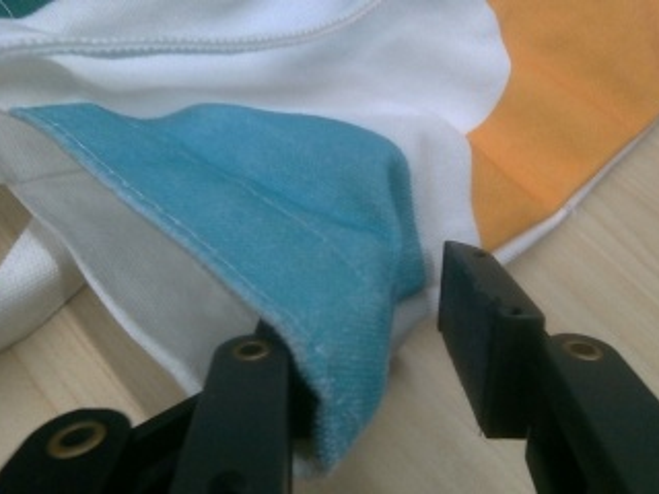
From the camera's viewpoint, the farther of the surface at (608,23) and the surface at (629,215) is the surface at (608,23).
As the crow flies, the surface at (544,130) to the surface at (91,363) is 7 inches.
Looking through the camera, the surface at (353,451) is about 5 inches away.
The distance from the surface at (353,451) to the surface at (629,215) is 5 inches.
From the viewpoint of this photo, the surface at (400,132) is 6 inches away.
